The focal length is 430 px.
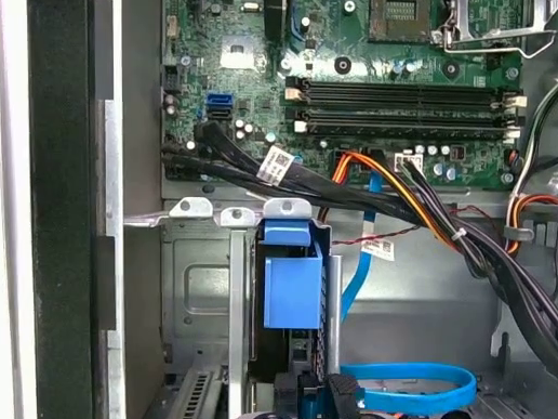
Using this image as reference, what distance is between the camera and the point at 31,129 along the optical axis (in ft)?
0.444

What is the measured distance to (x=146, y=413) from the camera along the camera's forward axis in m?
0.245

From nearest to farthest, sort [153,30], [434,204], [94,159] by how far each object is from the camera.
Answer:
[94,159]
[434,204]
[153,30]

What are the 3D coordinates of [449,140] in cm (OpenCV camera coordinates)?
(11.8, -4.8, 29.6)

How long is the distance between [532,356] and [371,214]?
137 millimetres

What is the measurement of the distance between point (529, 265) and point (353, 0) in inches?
8.20

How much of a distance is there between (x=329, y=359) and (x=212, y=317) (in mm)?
161

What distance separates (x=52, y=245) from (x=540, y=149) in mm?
318

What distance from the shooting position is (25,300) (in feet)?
1.021

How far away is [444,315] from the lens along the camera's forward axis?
0.320m

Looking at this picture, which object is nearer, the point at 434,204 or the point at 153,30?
the point at 434,204

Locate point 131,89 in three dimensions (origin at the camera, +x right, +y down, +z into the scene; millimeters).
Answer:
(-75, -61, 220)

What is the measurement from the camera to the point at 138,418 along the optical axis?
0.223 m

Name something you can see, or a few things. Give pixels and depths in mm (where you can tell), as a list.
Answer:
- metal drive cage (195, 289): 310 mm
- blue flat cable (423, 403)
- disk (292, 282): 156 mm

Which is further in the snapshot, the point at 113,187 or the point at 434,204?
the point at 434,204

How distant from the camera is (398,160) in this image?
274 mm

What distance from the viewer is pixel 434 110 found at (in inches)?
11.55

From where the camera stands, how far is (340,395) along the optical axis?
13.1 centimetres
